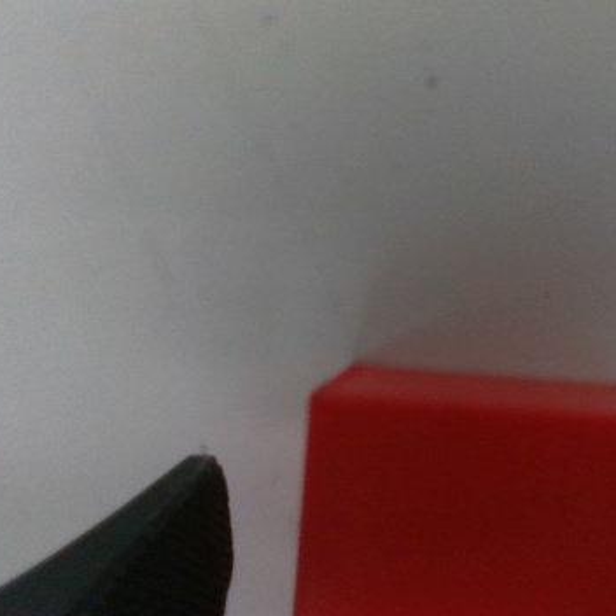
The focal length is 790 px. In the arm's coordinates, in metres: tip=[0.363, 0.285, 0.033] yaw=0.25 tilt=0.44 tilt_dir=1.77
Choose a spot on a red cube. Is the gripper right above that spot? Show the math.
Red cube: pixel (511, 508)
Where the gripper would land: (460, 532)
Error right in the image ~ 0.006 m
Error up in the image ~ 0.006 m
Image right, in the arm's axes = (cos(yaw), sin(yaw)) = (cos(0.25), sin(0.25)) = (0.969, 0.247)
Image up, in the arm's axes = (-sin(yaw), cos(yaw)) = (-0.247, 0.969)
Move = error right * image right + error up * image up = 0.006 * (0.969, 0.247) + 0.006 * (-0.247, 0.969) = (0.004, 0.007) m
New position = tip + move = (0.363, 0.285) + (0.004, 0.007) = (0.367, 0.292) m
Length of the move = sqrt(0.004**2 + 0.007**2) = 0.008 m
Lined up (within 0.02 m)? 0.008 < 0.02, so yes
